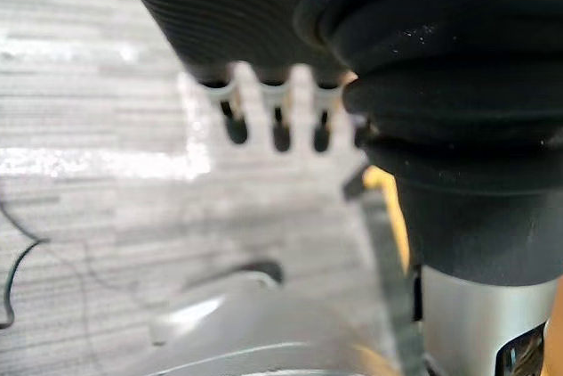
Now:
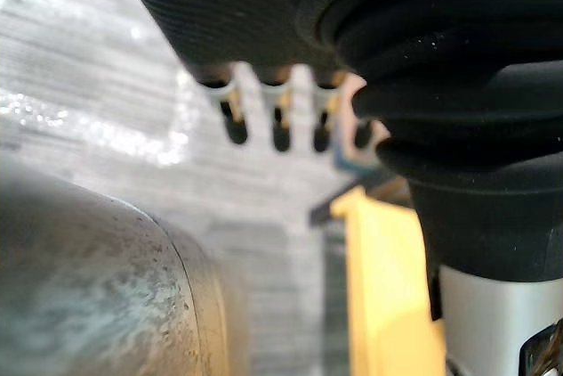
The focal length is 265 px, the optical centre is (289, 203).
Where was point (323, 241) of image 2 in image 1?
[362, 212]
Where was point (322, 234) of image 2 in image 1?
[360, 206]
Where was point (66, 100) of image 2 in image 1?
[85, 141]
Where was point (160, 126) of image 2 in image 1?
[177, 142]
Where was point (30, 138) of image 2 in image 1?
[65, 187]
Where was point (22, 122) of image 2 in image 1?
[53, 174]
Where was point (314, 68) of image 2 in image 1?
on the gripper
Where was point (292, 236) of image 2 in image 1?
[330, 214]
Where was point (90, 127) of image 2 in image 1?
[114, 161]
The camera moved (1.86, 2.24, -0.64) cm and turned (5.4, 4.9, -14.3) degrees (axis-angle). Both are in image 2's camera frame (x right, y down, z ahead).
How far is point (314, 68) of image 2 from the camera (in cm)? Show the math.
Match in image 1: it moves with the camera, so can't triangulate
Depth: about 10.5 cm
